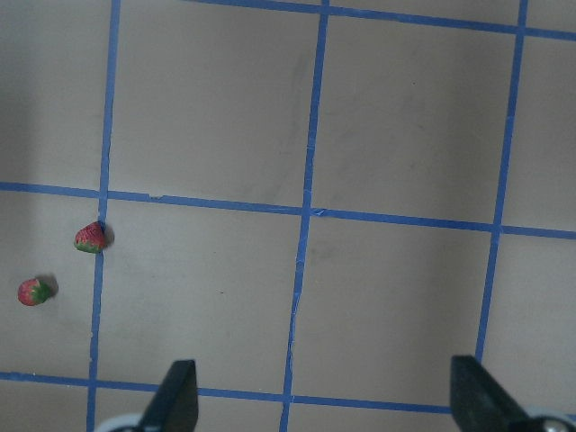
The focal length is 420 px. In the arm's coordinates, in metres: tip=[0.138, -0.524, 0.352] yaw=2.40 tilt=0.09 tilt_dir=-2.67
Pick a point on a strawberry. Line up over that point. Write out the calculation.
Strawberry: pixel (88, 240)
Where the gripper would land: (293, 258)
Gap right in the picture ≈ -0.234 m
Gap up in the picture ≈ 0.029 m
Picture right, in the arm's axes = (cos(yaw), sin(yaw)) = (cos(2.40), sin(2.40)) = (-0.737, 0.675)
Picture up, in the arm's axes = (-sin(yaw), cos(yaw)) = (-0.675, -0.737)
Move = gap right * picture right + gap up * picture up = -0.234 * (-0.737, 0.675) + 0.029 * (-0.675, -0.737) = (0.153, -0.179) m
Target = tip + move = (0.138, -0.524) + (0.153, -0.179) = (0.291, -0.703) m
Distance to move = sqrt(0.153^2 + (-0.179)^2) = 0.235 m
Lined up to begin with (within 0.02 m)? 0.235 >= 0.02, so no
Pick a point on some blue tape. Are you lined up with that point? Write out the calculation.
Blue tape: pixel (482, 339)
Where the gripper would land: (293, 258)
Gap right in the picture ≈ 0.236 m
Gap up in the picture ≈ -0.108 m
Picture right, in the arm's axes = (cos(yaw), sin(yaw)) = (cos(2.40), sin(2.40)) = (-0.737, 0.675)
Picture up, in the arm's axes = (-sin(yaw), cos(yaw)) = (-0.675, -0.737)
Move = gap right * picture right + gap up * picture up = 0.236 * (-0.737, 0.675) + (-0.108) * (-0.675, -0.737) = (-0.101, 0.239) m
Target = tip + move = (0.138, -0.524) + (-0.101, 0.239) = (0.037, -0.285) m
Distance to move = sqrt((-0.101)^2 + 0.239^2) = 0.259 m
Lined up (within 0.02 m)? 0.259 >= 0.02, so no
